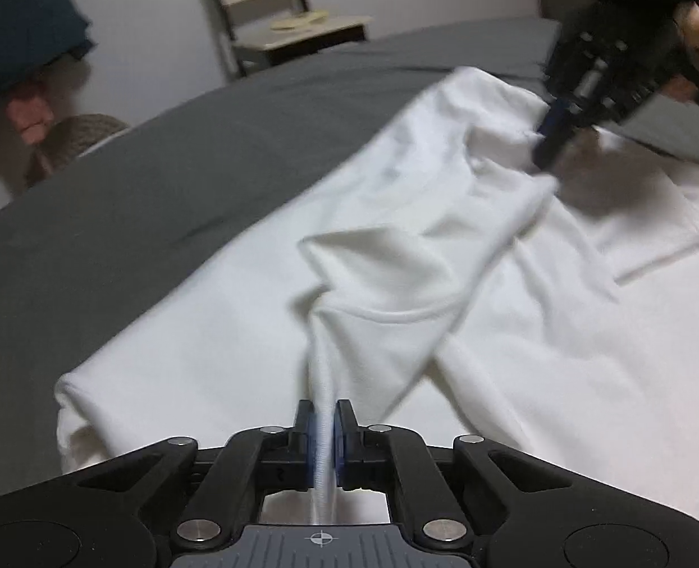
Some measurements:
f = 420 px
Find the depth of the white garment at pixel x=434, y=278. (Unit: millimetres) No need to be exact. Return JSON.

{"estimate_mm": 197}

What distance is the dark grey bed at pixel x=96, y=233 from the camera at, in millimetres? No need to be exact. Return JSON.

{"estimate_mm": 337}

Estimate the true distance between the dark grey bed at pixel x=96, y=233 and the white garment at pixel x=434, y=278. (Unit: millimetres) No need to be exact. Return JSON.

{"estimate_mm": 309}

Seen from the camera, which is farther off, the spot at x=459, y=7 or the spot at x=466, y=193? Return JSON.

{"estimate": "spot at x=459, y=7"}

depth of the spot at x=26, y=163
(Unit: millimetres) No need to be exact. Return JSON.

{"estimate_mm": 1201}

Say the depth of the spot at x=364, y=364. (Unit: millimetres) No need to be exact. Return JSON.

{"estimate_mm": 168}

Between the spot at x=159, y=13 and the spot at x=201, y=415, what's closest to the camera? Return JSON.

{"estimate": "spot at x=201, y=415"}

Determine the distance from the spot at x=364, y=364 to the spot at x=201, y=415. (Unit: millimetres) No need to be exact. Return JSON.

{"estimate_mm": 73}

